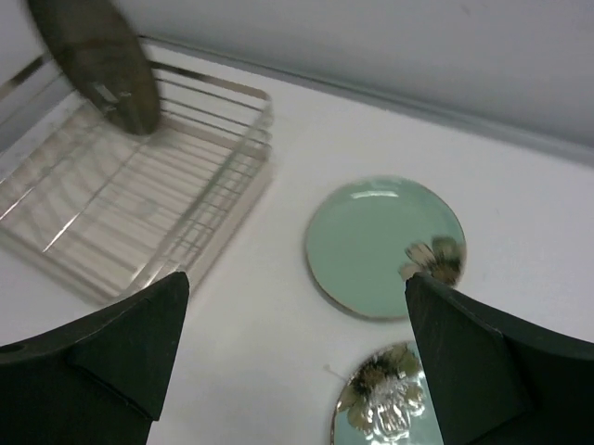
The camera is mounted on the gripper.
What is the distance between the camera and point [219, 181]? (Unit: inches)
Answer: 16.1 in.
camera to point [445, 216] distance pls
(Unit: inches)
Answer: 18.5 in.
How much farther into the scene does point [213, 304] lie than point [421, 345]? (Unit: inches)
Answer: 13.1 in.
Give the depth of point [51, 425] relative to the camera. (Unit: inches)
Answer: 2.7 in.
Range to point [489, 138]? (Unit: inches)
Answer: 21.7 in.
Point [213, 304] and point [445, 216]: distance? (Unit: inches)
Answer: 12.5 in.
